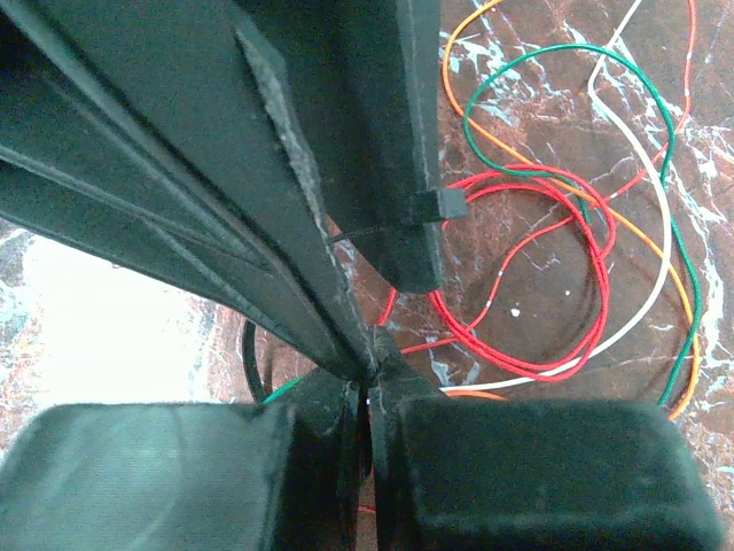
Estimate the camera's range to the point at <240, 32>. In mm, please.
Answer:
Depth: 43 mm.
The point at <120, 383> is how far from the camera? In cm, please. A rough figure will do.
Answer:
Close to 15 cm.
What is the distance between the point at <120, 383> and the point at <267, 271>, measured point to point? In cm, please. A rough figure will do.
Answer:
It comes to 11 cm.
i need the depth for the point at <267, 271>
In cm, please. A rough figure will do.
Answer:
Roughly 7 cm from the viewpoint.
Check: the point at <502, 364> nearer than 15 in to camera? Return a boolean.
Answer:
true
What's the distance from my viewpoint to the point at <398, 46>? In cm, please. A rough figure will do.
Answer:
It's about 6 cm away.
